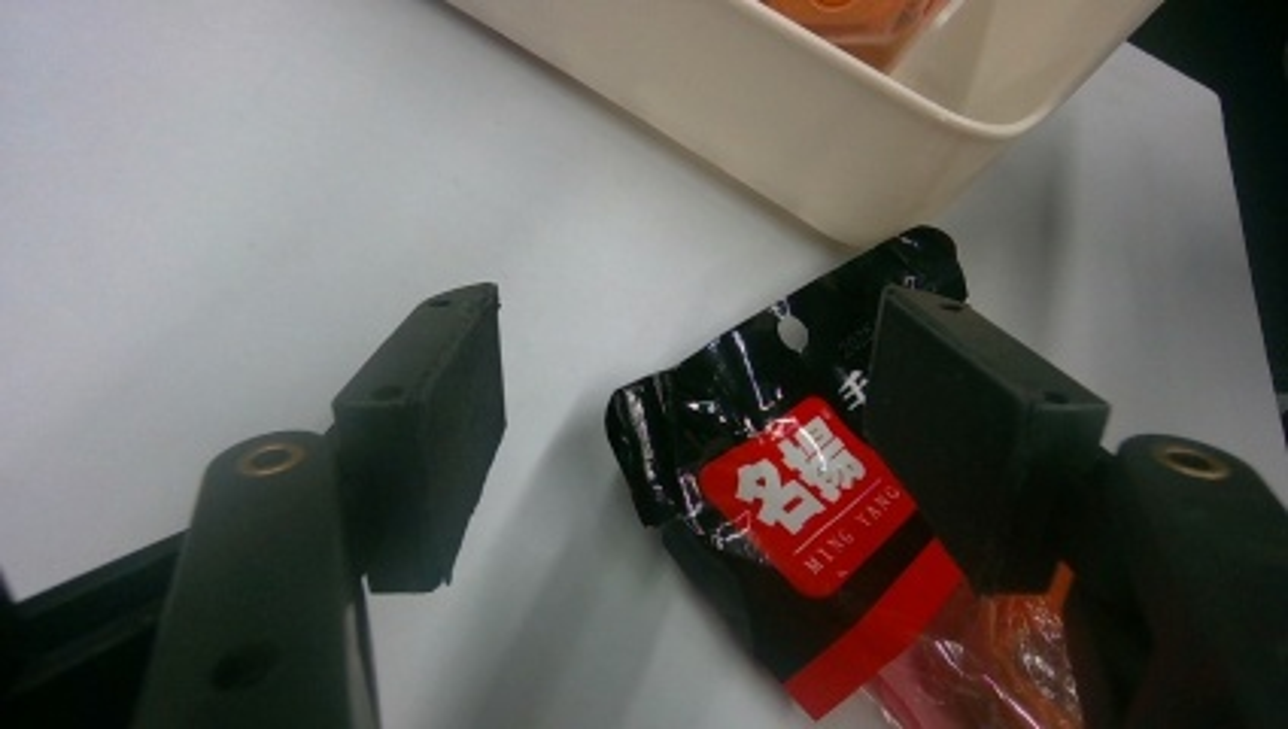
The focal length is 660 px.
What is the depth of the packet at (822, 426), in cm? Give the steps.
True size ~ 7.1 cm
Endpoints: (760, 314), (931, 622)
Apparent size = sqrt((931 - 760)**2 + (622 - 314)**2) = 352 px
Distance from the camera = focal length * true size / apparent size = 660 * 7.1 / 352 = 13.3 cm
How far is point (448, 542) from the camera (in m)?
0.082
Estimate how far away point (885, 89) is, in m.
0.141
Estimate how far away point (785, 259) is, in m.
0.183
